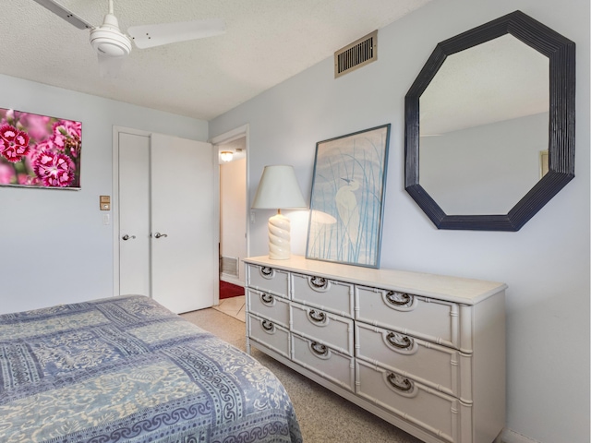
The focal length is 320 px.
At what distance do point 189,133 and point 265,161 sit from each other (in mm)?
1403

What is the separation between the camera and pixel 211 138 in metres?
3.93

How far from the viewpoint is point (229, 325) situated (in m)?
3.22

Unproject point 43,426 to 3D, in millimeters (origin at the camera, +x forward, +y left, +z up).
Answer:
(715, 571, -466)

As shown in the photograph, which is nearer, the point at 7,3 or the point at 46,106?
the point at 7,3

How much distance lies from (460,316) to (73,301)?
10.7 feet

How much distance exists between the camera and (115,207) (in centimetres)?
325

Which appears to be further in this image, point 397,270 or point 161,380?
point 397,270

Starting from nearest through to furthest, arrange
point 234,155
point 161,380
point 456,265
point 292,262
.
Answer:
1. point 161,380
2. point 456,265
3. point 292,262
4. point 234,155

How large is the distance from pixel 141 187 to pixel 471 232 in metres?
3.21

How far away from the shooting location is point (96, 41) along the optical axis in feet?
4.43

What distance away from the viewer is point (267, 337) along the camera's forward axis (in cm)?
229

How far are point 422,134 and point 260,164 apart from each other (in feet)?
5.50

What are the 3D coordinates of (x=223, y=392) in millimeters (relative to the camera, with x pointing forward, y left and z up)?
(883, 203, -480)

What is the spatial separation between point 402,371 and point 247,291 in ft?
4.26

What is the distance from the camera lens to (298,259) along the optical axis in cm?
241

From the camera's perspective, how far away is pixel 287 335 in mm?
2107

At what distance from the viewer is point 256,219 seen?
3.18 m

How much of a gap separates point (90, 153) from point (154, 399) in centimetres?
304

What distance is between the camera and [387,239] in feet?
6.61

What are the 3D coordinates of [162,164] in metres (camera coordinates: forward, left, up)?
(3.45, 1.46, 0.62)

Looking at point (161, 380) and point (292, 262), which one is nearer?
point (161, 380)

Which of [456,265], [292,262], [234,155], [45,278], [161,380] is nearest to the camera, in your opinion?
[161,380]
